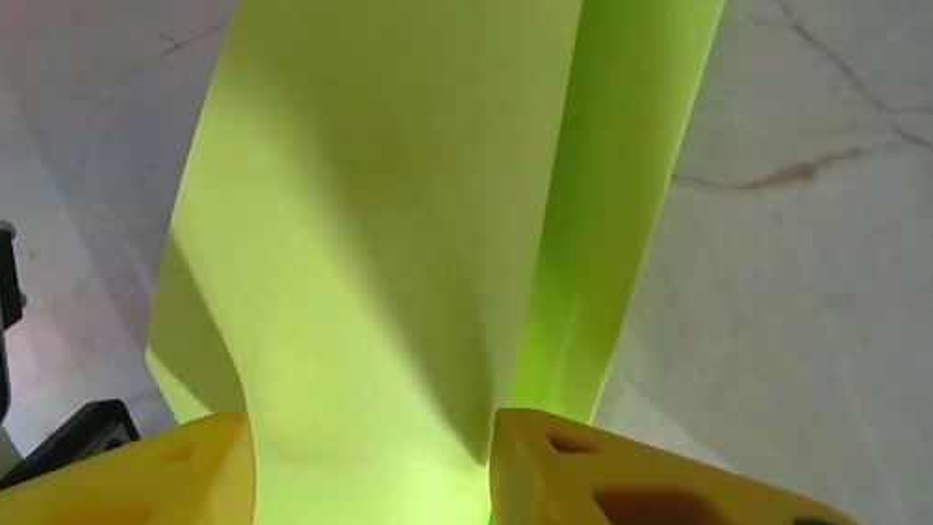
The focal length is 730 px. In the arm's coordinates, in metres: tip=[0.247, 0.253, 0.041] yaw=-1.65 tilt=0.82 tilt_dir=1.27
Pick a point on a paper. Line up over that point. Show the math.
Paper: at (423, 101)
Spot straight below the gripper: (386, 441)
Gap right in the picture: about 0.003 m
Gap up in the picture: about 0.045 m
Picture right, in the arm's axes = (cos(yaw), sin(yaw)) = (cos(-1.65), sin(-1.65)) = (-0.079, -0.997)
Picture up, in the arm's axes = (-sin(yaw), cos(yaw)) = (0.997, -0.079)
Move = gap right * picture right + gap up * picture up = 0.003 * (-0.079, -0.997) + 0.045 * (0.997, -0.079) = (0.045, -0.007) m
Target = tip + move = (0.247, 0.253) + (0.045, -0.007) = (0.292, 0.246) m
Length of the move = sqrt(0.045^2 + (-0.007)^2) = 0.046 m
Lined up before the move (within 0.02 m)? 0.046 >= 0.02, so no
